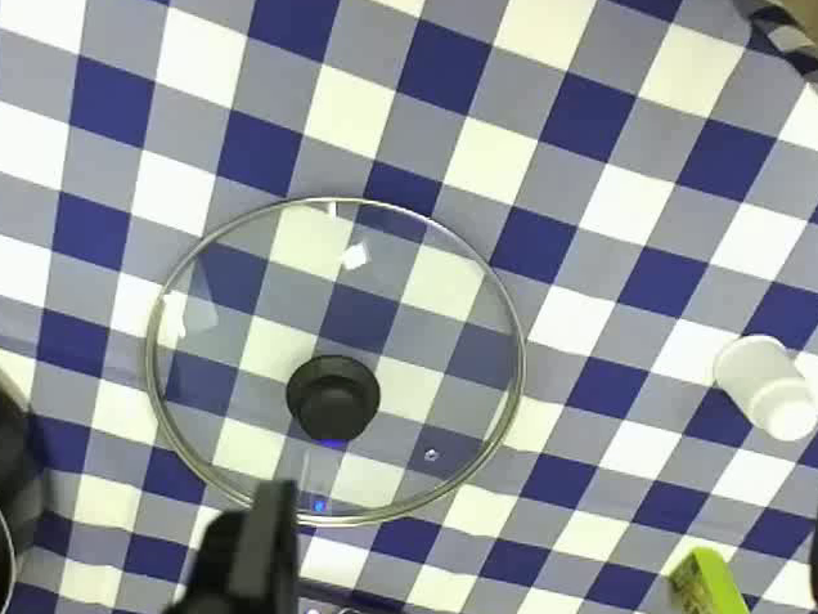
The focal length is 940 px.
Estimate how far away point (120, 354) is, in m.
0.62
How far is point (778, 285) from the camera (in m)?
0.58
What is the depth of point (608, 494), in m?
0.67
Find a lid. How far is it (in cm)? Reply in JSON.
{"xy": [336, 332], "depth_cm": 60.9}
